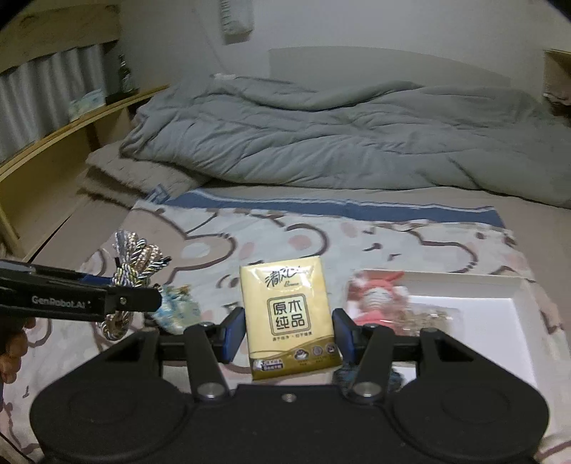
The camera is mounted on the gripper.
Camera distance of point (397, 215)?
=> 56.9 cm
Report the point-to-point distance between the white tray located at (500, 314) and the small blue-white packet located at (177, 309).
=> 50.6 cm
Compare the depth of point (240, 48) and the yellow tissue pack located at (289, 318); which is closer to the camera?
=> the yellow tissue pack located at (289, 318)
What is the Euclidean distance between point (347, 105) and the yellow tissue pack located at (289, 318)?
=> 97.6 cm
Checking: how far is the white tray located at (500, 314) from my camera right now?
=> 32.5 cm
Tell me how far into the scene the small blue-white packet located at (177, 309) sits, measured from the camera.
=> 35.0 cm
Depth reading at point (372, 291)?
=> 35.6 cm
Compared with point (347, 105), is point (232, 291) closer to the camera? Reply YES or NO.
=> YES
